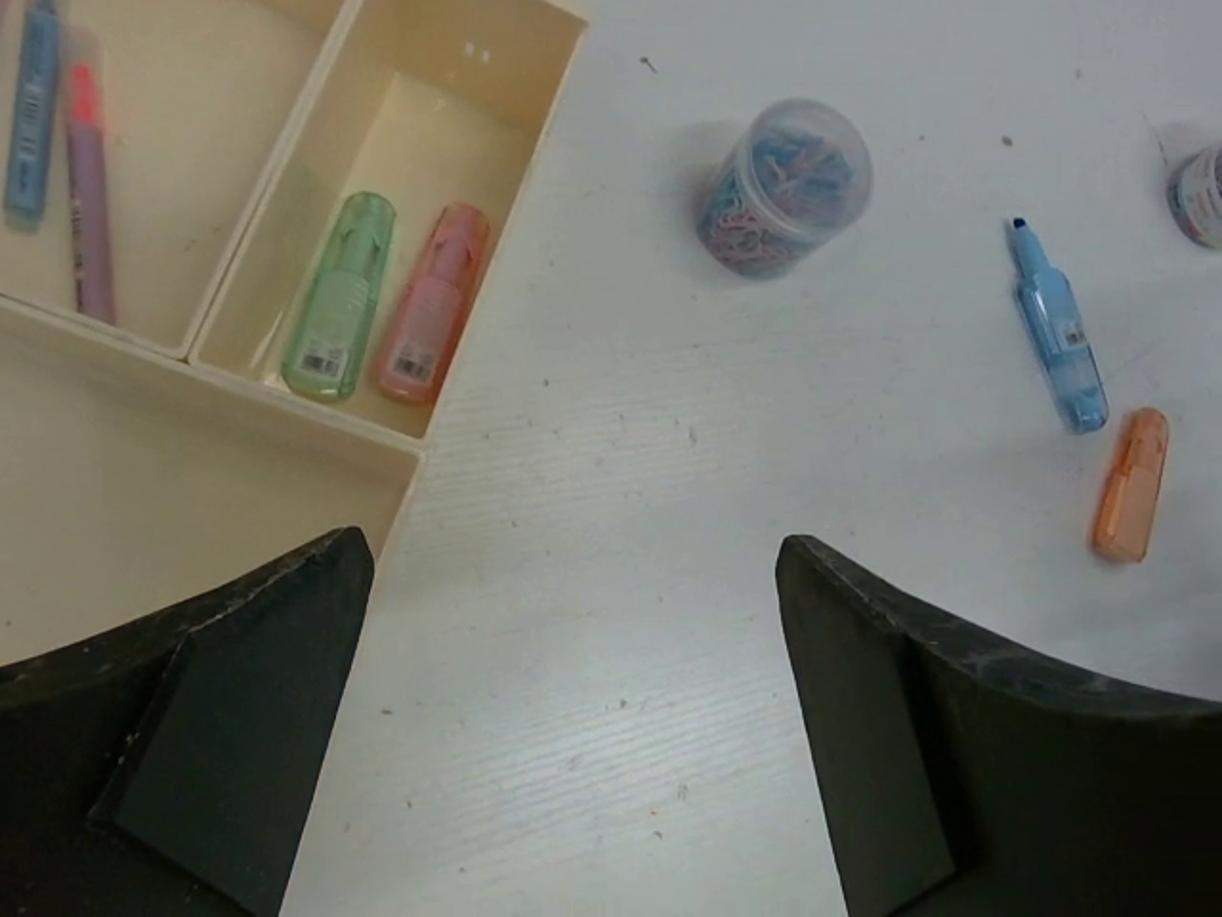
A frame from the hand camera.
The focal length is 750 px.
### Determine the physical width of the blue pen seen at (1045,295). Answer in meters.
0.025 m

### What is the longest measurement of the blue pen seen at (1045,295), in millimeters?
116 mm

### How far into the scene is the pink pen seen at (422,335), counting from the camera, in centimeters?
28.8 cm

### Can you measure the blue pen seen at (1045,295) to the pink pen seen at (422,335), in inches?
12.3 in

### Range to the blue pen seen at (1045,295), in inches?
15.0 in

